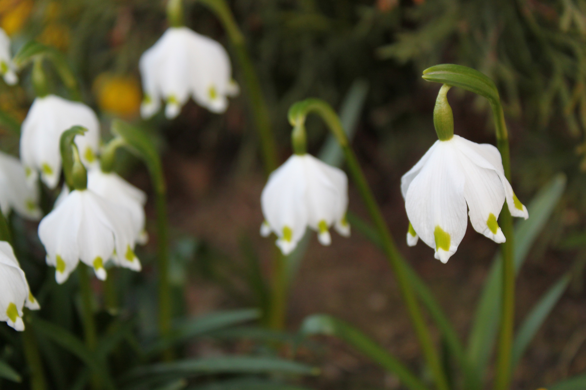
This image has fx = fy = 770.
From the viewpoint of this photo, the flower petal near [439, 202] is 12.7 centimeters away.
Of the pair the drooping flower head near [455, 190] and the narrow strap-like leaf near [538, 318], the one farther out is the narrow strap-like leaf.
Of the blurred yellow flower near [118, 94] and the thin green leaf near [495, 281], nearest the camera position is the thin green leaf.
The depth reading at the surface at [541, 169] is 22.5 centimeters.
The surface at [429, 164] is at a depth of 13.0 centimeters.
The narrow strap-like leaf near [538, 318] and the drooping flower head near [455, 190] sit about 7.2 centimeters from each other.
